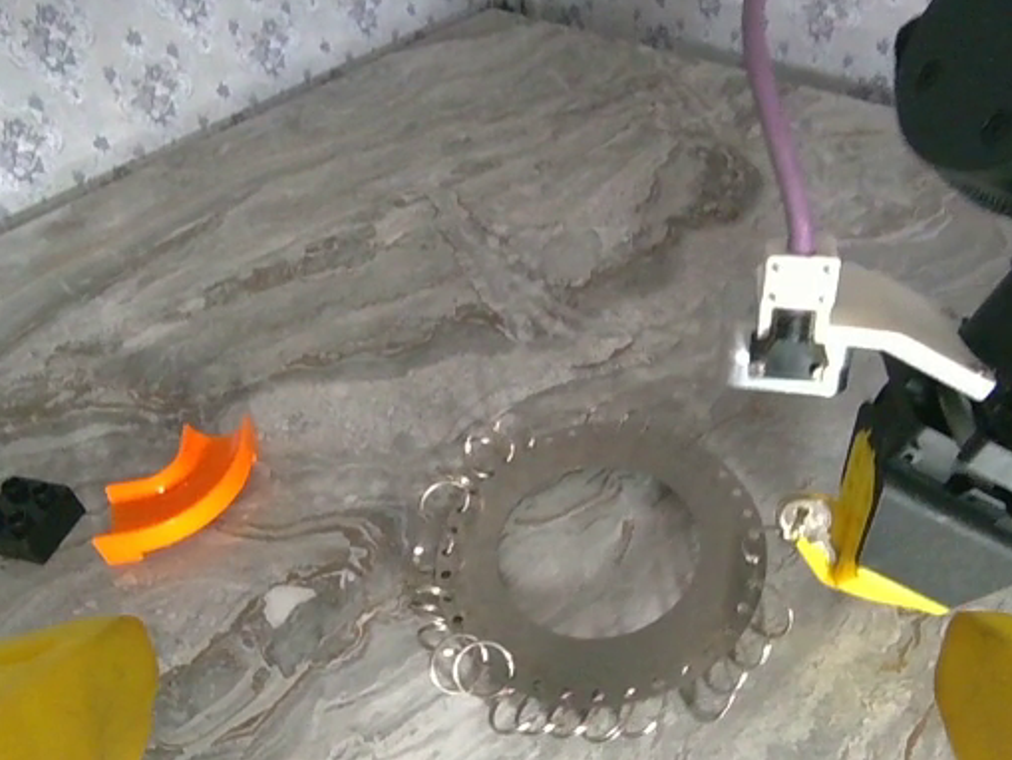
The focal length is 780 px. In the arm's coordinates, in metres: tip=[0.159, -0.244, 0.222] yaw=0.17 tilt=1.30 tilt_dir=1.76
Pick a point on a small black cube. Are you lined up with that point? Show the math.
Small black cube: at (24, 524)
Going straight down, the gripper lands: below the image
Gap right in the image ≈ -0.237 m
Gap up in the image ≈ 0.163 m
Image right, in the arm's axes = (cos(yaw), sin(yaw)) = (cos(0.17), sin(0.17)) = (0.986, 0.169)
Image up, in the arm's axes = (-sin(yaw), cos(yaw)) = (-0.169, 0.986)
Move = gap right × image right + gap up × image up = -0.237 × (0.986, 0.169) + 0.163 × (-0.169, 0.986) = (-0.261, 0.121) m
Goal = tip + move = (0.159, -0.244) + (-0.261, 0.121) = (-0.102, -0.123) m
Distance to move = √((-0.261)² + 0.121²) = 0.288 m
Lined up (within 0.02 m)? 0.288 ≥ 0.02, so no
